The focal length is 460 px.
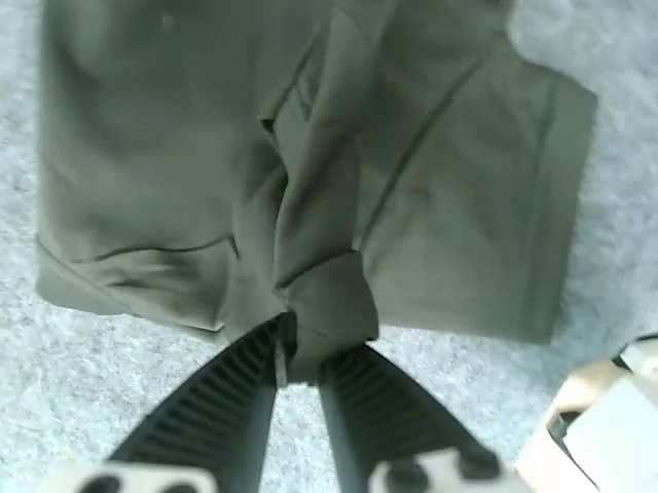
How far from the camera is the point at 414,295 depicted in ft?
0.652

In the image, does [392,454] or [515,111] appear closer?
[392,454]

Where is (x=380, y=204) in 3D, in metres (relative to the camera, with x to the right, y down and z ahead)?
(0.022, -0.018, 0.193)

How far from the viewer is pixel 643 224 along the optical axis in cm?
19.8

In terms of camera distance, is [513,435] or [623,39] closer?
[623,39]

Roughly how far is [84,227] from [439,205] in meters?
0.149

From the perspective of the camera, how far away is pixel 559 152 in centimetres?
18.5

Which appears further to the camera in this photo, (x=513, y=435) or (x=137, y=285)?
(x=513, y=435)

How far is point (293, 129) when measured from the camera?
0.185m

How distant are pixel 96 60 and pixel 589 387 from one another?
0.852ft

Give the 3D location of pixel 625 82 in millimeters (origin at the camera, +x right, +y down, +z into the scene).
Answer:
(118, -65, 183)

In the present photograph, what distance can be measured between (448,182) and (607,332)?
0.104 meters

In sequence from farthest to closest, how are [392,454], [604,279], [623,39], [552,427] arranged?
[552,427] > [604,279] > [623,39] > [392,454]

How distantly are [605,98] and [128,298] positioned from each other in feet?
0.710

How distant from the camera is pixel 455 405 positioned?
0.239 metres

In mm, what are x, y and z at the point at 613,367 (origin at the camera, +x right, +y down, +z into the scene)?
(135, 56, 220)

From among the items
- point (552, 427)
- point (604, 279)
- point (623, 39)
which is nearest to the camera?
point (623, 39)

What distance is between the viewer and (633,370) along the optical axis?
21.5cm

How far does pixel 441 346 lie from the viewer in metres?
0.228

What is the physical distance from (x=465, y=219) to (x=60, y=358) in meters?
0.217

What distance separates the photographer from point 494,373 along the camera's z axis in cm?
22.9

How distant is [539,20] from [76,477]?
0.201 m

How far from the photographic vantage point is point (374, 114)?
0.602 feet
